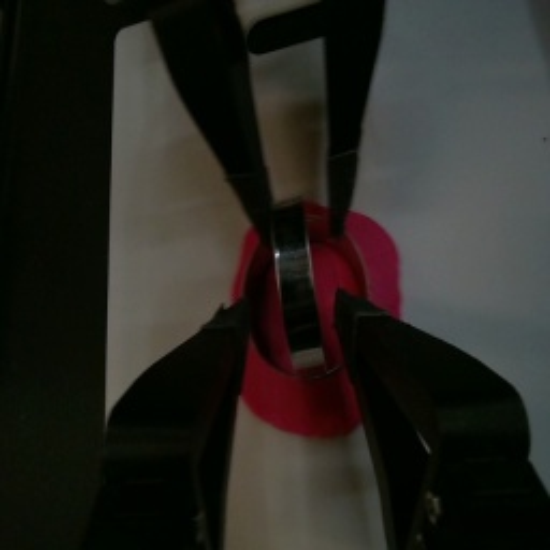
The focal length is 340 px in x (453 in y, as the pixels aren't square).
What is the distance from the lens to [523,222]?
16.2cm

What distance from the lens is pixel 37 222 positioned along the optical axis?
0.209 metres

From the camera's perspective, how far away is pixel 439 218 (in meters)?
0.169

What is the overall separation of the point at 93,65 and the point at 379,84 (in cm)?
18.6

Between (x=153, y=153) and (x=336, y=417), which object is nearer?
(x=336, y=417)

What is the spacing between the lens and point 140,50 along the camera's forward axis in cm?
21.8

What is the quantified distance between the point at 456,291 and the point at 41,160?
10.00 inches

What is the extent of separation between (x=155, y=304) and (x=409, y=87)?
165 mm

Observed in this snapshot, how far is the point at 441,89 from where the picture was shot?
181mm

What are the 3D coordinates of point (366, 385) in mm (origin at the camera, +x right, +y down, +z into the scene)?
(32, 29, 118)

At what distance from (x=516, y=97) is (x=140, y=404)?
0.206 m

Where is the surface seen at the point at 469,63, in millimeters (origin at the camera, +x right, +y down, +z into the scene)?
(106, -86, 181)

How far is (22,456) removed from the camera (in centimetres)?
18.2

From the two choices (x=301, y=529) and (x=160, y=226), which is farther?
(x=160, y=226)

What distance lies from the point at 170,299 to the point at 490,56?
0.199 m

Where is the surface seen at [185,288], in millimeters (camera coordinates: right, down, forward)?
(-48, 6, 182)

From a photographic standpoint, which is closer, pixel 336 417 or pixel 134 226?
pixel 336 417

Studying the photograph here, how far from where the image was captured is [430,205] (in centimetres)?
17.0

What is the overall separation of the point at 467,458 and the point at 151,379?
0.074 meters

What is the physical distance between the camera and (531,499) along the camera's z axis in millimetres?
65

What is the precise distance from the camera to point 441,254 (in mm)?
165
